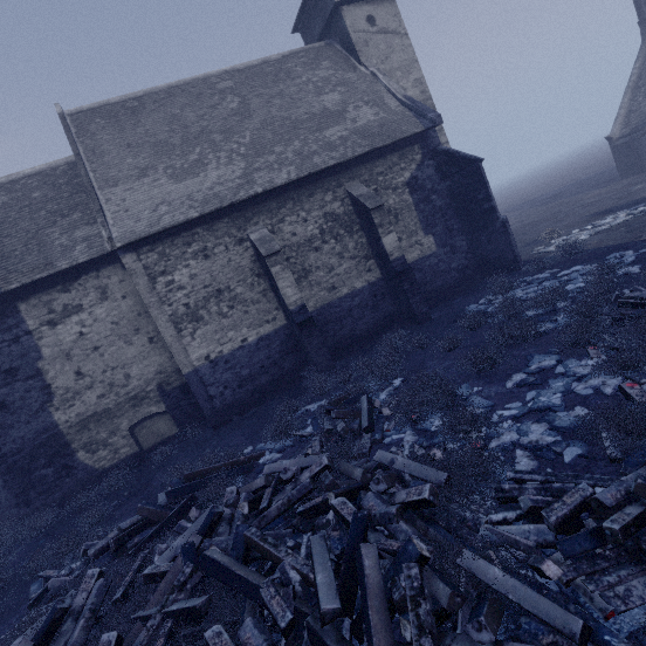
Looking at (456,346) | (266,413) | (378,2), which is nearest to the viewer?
(456,346)

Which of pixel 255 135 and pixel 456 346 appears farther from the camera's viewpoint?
pixel 255 135

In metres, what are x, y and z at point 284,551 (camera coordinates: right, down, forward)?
(-0.52, 3.13, 5.20)

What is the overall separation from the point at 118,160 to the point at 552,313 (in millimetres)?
15393

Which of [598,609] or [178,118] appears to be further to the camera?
[178,118]

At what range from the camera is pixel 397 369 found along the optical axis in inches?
420

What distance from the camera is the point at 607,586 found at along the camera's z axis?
338 cm

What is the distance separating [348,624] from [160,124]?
16.9 m

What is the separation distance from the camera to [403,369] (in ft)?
35.8

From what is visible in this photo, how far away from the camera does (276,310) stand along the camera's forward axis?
546 inches

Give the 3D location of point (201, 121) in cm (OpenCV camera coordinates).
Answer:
(-488, -816, 1507)

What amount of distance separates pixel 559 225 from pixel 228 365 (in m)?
19.6

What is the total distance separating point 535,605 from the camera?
3306 millimetres

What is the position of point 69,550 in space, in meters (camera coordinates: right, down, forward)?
(-5.91, 5.31, 8.93)

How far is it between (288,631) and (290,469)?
2614mm

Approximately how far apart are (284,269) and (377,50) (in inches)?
489

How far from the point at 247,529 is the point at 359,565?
214cm

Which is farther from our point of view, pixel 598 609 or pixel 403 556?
pixel 403 556

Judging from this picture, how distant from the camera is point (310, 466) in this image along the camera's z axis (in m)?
7.29

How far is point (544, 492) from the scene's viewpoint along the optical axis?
462 centimetres

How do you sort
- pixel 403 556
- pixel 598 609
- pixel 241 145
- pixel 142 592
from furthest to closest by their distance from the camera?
pixel 241 145 > pixel 142 592 > pixel 403 556 > pixel 598 609

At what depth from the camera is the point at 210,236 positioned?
43.0 ft

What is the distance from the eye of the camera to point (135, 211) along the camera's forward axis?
12796mm
